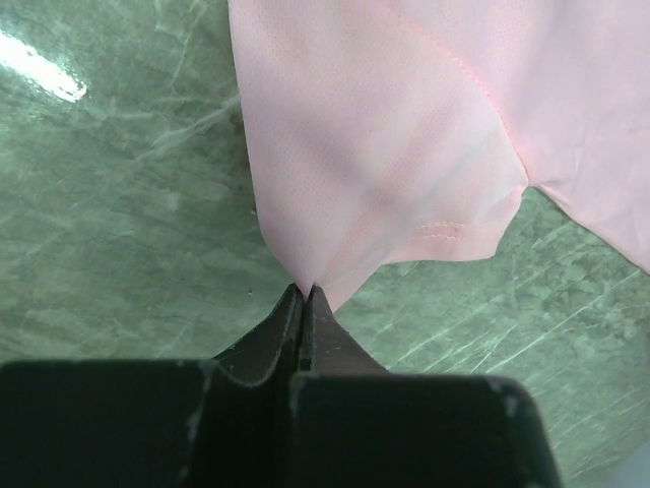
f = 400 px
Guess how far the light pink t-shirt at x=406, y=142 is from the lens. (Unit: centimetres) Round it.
Around 18 cm

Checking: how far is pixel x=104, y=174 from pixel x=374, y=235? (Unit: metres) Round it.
Around 0.12 m

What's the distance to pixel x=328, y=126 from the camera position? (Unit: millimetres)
Around 164 mm

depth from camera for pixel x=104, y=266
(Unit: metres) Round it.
Around 0.16 m

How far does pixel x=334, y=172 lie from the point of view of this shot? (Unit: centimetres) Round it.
Around 17 cm

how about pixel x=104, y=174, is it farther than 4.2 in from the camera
Yes

